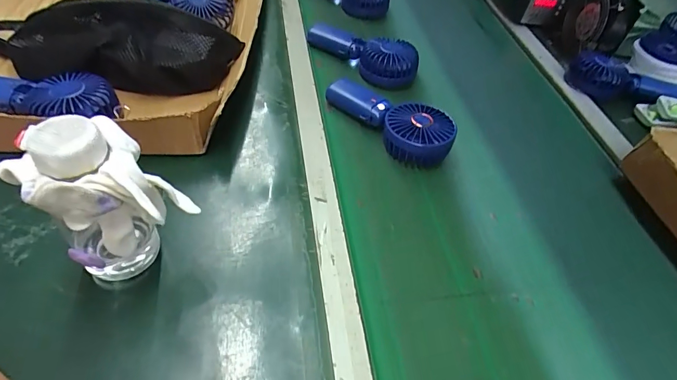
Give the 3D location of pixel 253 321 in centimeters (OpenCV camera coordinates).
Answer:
(-7.2, 11.1, 35.1)

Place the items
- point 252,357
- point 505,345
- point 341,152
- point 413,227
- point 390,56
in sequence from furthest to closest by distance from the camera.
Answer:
1. point 390,56
2. point 341,152
3. point 413,227
4. point 505,345
5. point 252,357

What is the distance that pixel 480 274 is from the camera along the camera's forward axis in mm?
424

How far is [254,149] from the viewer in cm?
48.6

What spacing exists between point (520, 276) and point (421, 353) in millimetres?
146

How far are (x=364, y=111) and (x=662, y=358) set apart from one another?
1.370 ft

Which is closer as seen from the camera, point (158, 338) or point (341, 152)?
point (158, 338)

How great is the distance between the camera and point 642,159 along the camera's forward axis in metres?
0.516

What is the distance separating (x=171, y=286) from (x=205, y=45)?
297 mm

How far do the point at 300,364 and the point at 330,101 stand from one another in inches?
14.09

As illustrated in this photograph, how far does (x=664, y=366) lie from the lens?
1.339ft

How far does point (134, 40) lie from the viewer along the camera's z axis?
1.558 ft

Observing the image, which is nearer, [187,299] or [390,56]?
[187,299]

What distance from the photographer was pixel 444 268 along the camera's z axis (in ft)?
1.402

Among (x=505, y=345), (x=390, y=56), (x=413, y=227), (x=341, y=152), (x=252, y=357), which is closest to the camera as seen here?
(x=252, y=357)

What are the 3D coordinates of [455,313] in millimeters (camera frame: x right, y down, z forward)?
(112, 118, 397)

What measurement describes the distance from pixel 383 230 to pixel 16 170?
32.8 centimetres

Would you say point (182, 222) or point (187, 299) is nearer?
point (187, 299)

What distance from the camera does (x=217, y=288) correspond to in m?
0.368

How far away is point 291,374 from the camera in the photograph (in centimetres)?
32.8

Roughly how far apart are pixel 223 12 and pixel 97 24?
0.640ft

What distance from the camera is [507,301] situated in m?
0.414

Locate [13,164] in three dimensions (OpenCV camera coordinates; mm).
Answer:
(-214, -17, 273)
